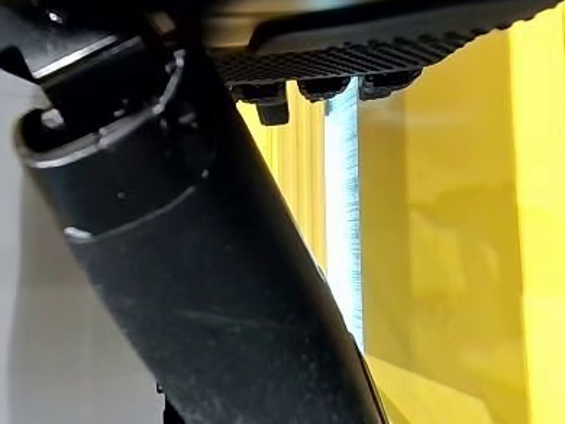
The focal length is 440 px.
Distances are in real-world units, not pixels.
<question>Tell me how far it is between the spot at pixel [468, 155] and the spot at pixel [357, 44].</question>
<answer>65.1 cm.</answer>
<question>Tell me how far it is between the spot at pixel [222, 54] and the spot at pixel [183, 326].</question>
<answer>4.9 cm.</answer>
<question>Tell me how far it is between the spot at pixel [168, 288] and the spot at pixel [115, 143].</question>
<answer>2.5 cm.</answer>
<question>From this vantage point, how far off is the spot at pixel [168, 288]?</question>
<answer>7.2 cm.</answer>
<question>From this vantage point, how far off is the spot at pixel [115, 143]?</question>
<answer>6.3 cm.</answer>
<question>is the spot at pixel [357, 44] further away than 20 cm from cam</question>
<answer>No.</answer>
